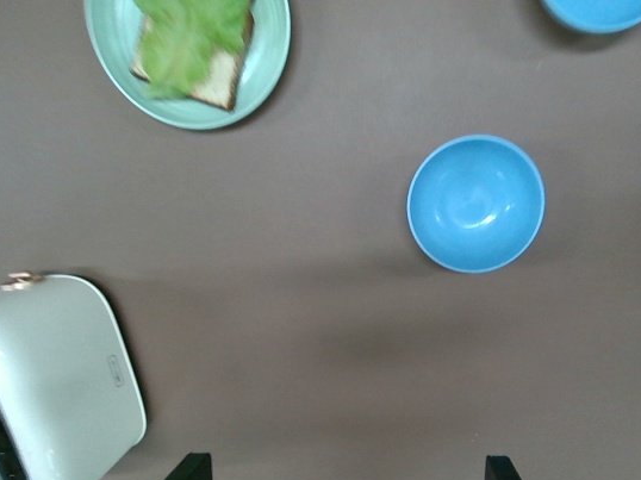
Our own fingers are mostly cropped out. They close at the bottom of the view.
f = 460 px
<question>Compute the distance from the fingertips to the white toaster at column 70, row 416. I need it in centimeters. A rough figure will do.</question>
<answer>41 cm</answer>
<question>Which side of the fingers is the blue bowl at column 475, row 193 on, and how far over (centimeters)? A rough figure will do.</question>
<answer>Right by 11 cm</answer>
<question>Determine the vertical component, in the gripper camera image, of the blue bowl at column 475, row 193's offset from the gripper's pointing line. I need it in centimeters. A rough figure will do.</question>
<answer>Up by 14 cm</answer>
<question>How far forward must the end effector still travel before its fingertips draw even with the blue bowl at column 475, row 193 (centimeters)? A rough figure will do.</question>
<answer>34 cm</answer>
